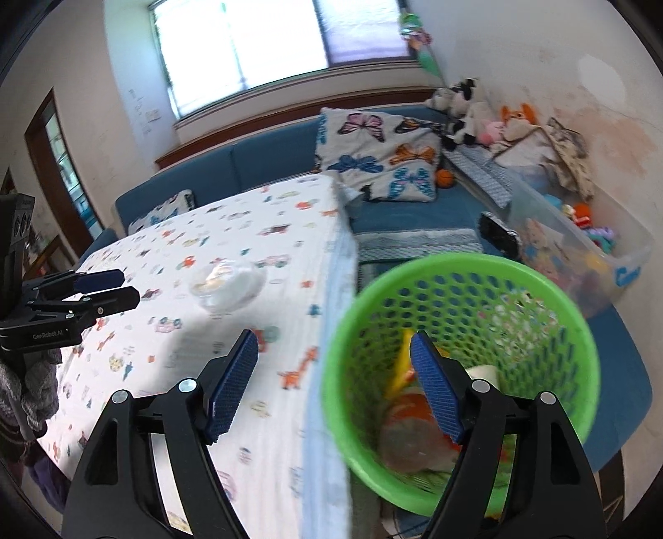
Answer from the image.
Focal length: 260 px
(1) What depth does the camera see the point at (458, 280) at? Use a full sentence.
Solution: The point at (458, 280) is at a depth of 28.0 cm.
(2) Which of the point at (509, 237) and the point at (539, 269) is at the front, depth-wise? Use a full sentence.
Solution: Between the point at (539, 269) and the point at (509, 237), the nearer to the camera turns out to be the point at (539, 269).
(3) From the camera, how far is the point at (221, 440)? Use a full sentence.
Solution: From where the picture was taken, the point at (221, 440) is about 17.1 cm away.
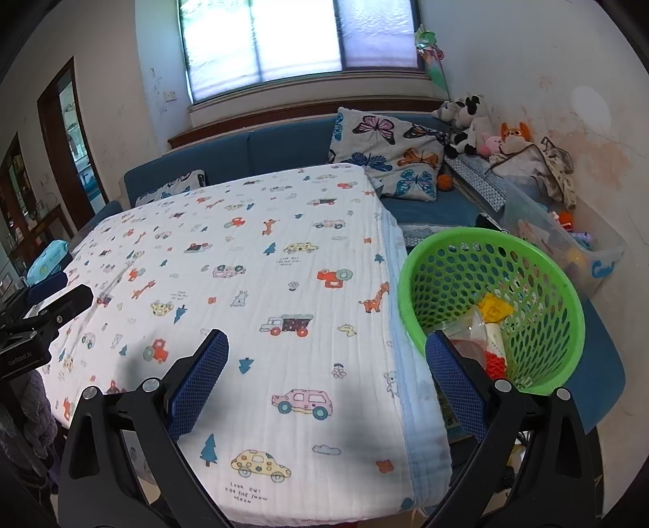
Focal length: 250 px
(4) What depth does the camera see the point at (370, 131) at? Use a full sentence.
Solution: The point at (370, 131) is at a depth of 110.8 cm.
(5) Which of the point at (166, 305) and the point at (503, 152) is at the front, depth-wise? Use a full sentence.
Solution: Between the point at (503, 152) and the point at (166, 305), the nearer to the camera turns out to be the point at (166, 305).
(6) From the camera, how far is the point at (175, 84)? Use a full sentence.
Solution: From where the picture was taken, the point at (175, 84) is about 137.7 cm away.
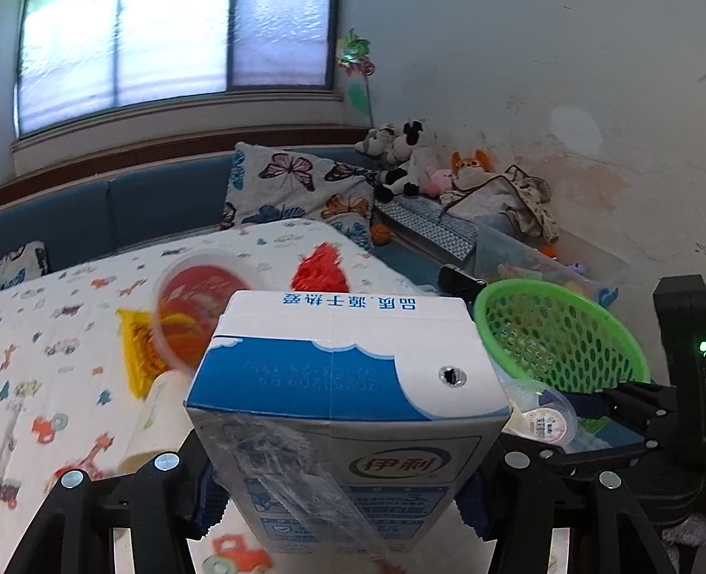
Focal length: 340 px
(7) What depth does the camera see the point at (207, 275) at? Use a full sentence.
Solution: The point at (207, 275) is at a depth of 23.0 cm.
(8) Which of the point at (472, 448) and the point at (605, 372) is at the front, depth-wise? Use a full sentence.
Solution: Between the point at (605, 372) and the point at (472, 448), the nearer to the camera turns out to be the point at (472, 448).
(9) From the camera, how far is the point at (146, 217)? Use a full sentence.
Solution: From where the picture was taken, the point at (146, 217) is about 110.7 cm away.
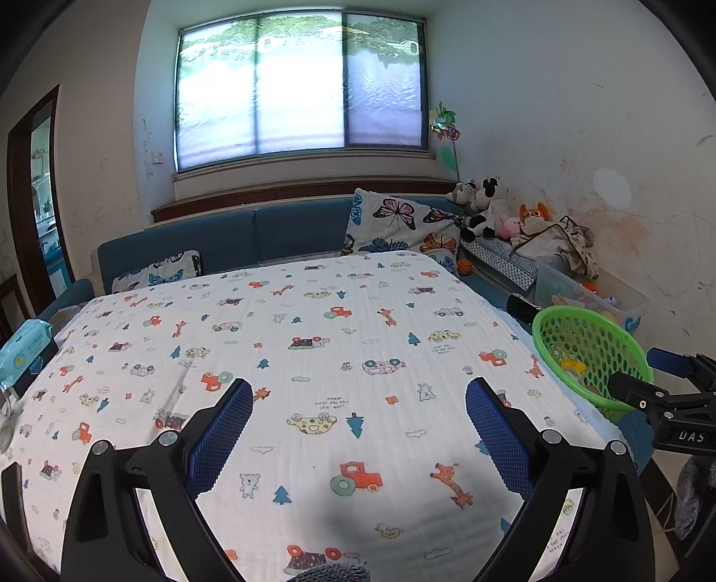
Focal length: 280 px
(10) What depth does the camera see the point at (288, 190) at? Use a full sentence.
Solution: The point at (288, 190) is at a depth of 151.1 cm.
(11) Which of the point at (397, 517) and the point at (188, 175) is at the front, depth-wise? Use a full sentence.
Solution: Between the point at (188, 175) and the point at (397, 517), the nearer to the camera turns out to be the point at (397, 517).
(12) From the camera, how far is the point at (398, 531)? Use a full sentence.
Solution: From where the picture was taken, the point at (398, 531) is about 16.1 cm away.
